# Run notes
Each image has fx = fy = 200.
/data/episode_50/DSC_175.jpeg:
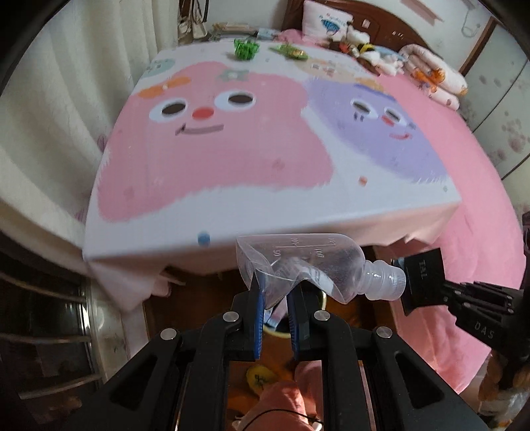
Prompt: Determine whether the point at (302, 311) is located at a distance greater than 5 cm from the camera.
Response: Yes

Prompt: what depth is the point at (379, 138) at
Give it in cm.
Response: 31.4 cm

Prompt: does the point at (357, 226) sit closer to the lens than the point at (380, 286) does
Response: No

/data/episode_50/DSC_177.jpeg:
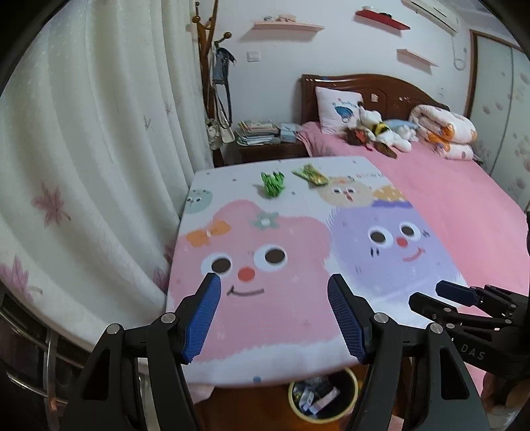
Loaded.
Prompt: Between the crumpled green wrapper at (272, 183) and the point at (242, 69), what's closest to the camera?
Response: The crumpled green wrapper at (272, 183)

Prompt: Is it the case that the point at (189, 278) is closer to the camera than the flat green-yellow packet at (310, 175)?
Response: Yes

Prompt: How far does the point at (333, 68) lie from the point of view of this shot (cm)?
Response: 122.6 cm

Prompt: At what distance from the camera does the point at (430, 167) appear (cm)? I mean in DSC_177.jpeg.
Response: 102.3 cm

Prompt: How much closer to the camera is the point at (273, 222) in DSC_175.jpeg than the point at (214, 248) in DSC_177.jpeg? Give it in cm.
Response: 23.8 cm

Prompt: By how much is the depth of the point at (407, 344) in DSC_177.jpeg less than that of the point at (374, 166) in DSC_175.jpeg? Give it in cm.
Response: 21.6 cm

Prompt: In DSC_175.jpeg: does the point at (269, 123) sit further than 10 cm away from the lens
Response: Yes

